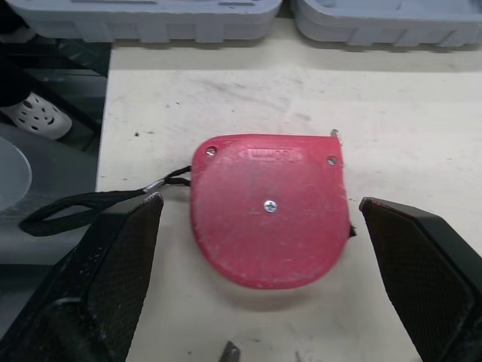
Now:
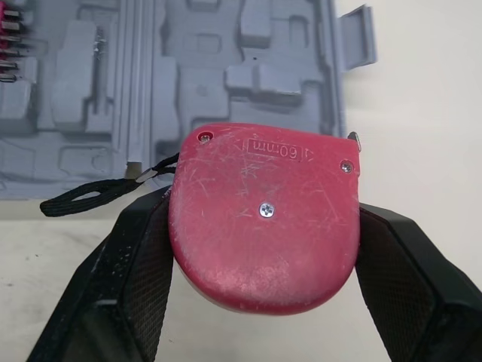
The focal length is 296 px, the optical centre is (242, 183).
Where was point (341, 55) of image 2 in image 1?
out of view
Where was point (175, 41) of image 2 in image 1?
out of view
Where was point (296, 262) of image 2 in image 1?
moved
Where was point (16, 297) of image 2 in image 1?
[170, 136]
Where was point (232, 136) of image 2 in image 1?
moved
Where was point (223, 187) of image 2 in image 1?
moved
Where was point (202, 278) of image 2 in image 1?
moved
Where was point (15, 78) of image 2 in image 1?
out of view
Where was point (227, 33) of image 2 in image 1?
out of view
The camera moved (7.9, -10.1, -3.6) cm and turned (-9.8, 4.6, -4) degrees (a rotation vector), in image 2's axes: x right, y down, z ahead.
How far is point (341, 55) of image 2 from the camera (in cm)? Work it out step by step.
Same point in image 1: out of view, so can't triangulate
Estimated depth ≈ 18.6 cm
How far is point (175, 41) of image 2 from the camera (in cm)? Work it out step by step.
Same point in image 1: out of view, so can't triangulate
Estimated depth ≈ 18.3 cm
